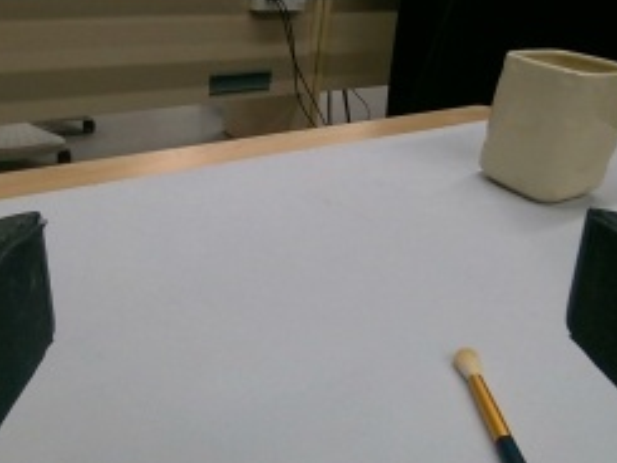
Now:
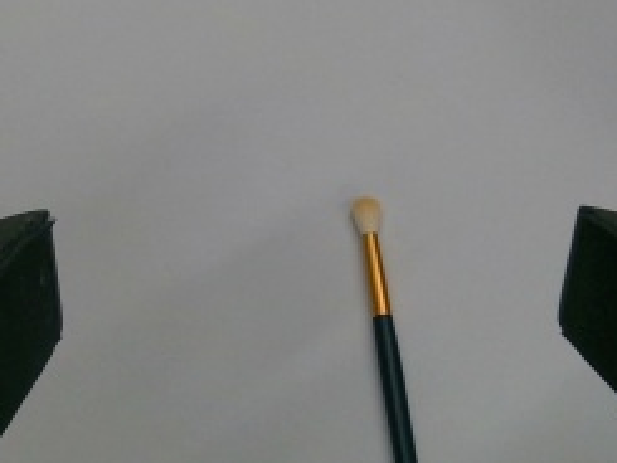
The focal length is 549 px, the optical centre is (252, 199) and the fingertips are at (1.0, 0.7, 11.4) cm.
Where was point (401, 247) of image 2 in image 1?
[504, 390]
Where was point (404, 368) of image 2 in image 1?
out of view
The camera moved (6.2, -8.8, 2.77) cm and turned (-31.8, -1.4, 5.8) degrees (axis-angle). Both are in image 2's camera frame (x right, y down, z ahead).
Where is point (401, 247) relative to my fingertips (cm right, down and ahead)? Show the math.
Same point in image 1: (504, 390)
Lens distortion: small
With the camera's turn undone = (504, 390) rotated by (31.8, 1.4, -5.8) degrees = (518, 50)
Disparity in y = 50 − 247 = -197 px
Pixels from centre = 50 − 199 = -149 px
Depth = (focal length × move down − pixels from centre × move ahead) / disparity = (549 × (-8.8) − (-149) × 2.77) / (-197) = (-4831.2 − (-412.73)) / (-197) = -4418.47 / (-197) = 22.4 cm
Right of the camera = (x − centre x) × depth / focal length = (401 − 252) × 22.4 / 549 = 6.1 cm
Down from the camera = (y − centre y) × depth / focal length = (247 − 199) × 22.4 / 549 = 2.0 cm
From the fingertips = (right, down, depth) − fingertips = (6.1, 2.0, 22.4) − (1.0, 0.7, 11.4) = (5.1, 1.3, 11.0) cm
Would closing now pinch that exact spot? no
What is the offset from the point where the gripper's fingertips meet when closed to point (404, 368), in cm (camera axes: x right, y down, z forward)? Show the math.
Same point in image 1: out of view, so can't triangulate
Depth by eye ≈ 19.9 cm
Right of the camera = (x − centre x) × depth / focal length = (404 − 252) × 19.9 / 549 = 5.5 cm
Down from the camera = (y − centre y) × depth / focal length = (368 − 199) × 19.9 / 549 = 6.1 cm
From the fingertips = (right, down, depth) − fingertips = (5.5, 6.1, 19.9) − (1.0, 0.7, 11.4) = (4.5, 5.4, 8.5) cm
Would closing now pinch that exact spot? no
